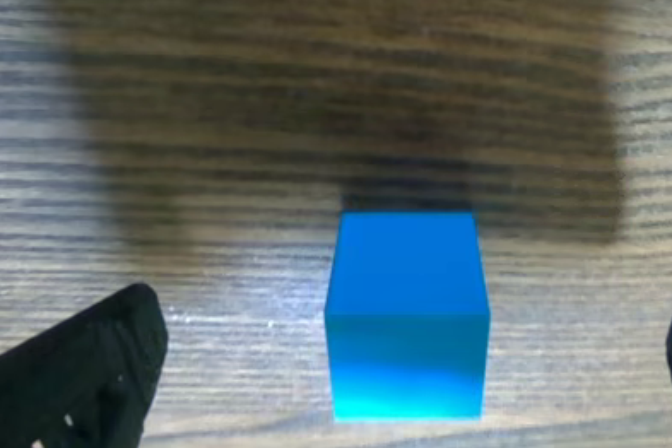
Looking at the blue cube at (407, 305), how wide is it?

Somewhere near 25 millimeters.

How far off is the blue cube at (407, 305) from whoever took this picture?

Roughly 87 millimeters.

